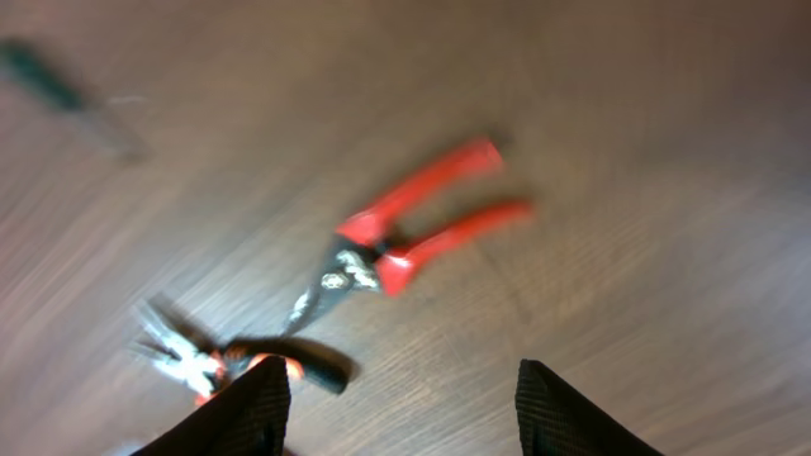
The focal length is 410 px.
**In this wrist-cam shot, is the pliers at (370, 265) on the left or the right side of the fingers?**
left

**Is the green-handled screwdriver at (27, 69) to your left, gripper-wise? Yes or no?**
yes

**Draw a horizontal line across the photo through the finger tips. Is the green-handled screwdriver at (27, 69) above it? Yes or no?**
yes

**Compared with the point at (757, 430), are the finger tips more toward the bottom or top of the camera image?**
top

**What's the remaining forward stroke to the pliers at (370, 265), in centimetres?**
about 14.9 centimetres

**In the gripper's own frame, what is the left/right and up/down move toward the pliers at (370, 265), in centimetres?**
left 2.0 centimetres, down 5.6 centimetres

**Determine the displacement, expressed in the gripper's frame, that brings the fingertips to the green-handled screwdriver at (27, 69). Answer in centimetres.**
left 28.1 centimetres, up 5.2 centimetres, forward 25.1 centimetres

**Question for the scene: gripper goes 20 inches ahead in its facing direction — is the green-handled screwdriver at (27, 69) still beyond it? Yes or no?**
no

